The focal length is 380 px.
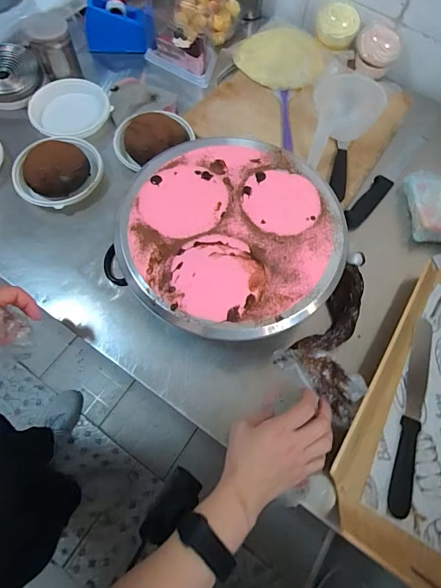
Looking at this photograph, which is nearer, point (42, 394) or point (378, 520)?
point (378, 520)

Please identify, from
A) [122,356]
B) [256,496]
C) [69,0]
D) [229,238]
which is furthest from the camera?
[69,0]

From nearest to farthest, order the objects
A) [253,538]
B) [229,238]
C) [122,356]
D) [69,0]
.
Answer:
[229,238] → [122,356] → [69,0] → [253,538]

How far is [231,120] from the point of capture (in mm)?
697

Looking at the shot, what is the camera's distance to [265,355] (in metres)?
0.559

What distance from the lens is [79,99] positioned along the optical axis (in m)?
0.702

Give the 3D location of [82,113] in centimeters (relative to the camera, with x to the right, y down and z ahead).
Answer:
(-26.2, -34.6, 71.3)

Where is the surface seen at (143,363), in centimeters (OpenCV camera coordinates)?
(-10.5, 9.3, 55.6)

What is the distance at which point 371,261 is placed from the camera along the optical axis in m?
0.634

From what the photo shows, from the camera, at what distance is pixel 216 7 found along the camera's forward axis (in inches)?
29.25

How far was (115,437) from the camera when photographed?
48.37 inches

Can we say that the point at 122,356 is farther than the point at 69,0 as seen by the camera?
No

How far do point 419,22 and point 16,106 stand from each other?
0.773 m

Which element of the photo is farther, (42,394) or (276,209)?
(42,394)

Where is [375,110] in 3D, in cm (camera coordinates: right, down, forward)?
(26.9, -32.0, 61.9)

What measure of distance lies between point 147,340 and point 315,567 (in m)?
0.888

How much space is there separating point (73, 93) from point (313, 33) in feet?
1.606

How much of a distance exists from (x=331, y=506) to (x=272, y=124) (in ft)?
2.003

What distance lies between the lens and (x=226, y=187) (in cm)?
50.2

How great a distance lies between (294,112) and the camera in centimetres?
69.5

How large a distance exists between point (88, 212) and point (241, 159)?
10.75 inches

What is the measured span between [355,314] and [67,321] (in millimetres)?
421

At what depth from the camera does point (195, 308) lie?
443 mm
